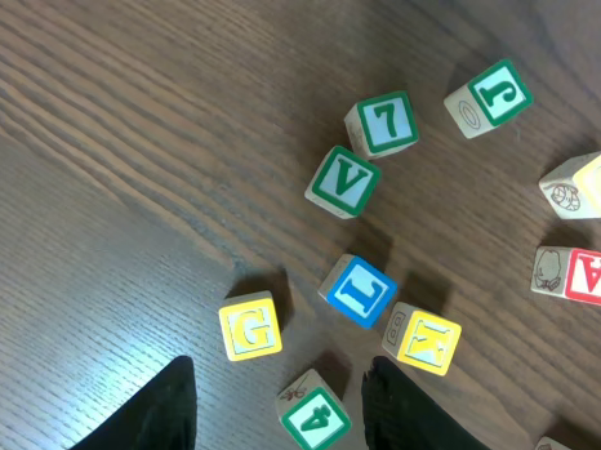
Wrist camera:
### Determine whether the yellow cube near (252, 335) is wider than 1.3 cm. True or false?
true

